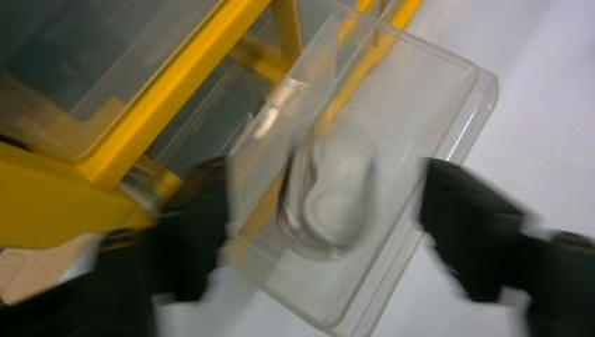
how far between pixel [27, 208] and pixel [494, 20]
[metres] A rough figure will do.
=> 0.44 m
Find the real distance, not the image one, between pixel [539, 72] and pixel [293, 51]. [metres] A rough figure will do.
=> 0.30 m
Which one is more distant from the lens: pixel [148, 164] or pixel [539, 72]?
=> Pixel [539, 72]
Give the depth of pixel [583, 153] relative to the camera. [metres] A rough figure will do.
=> 0.30 m
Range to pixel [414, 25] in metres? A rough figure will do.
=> 0.36 m
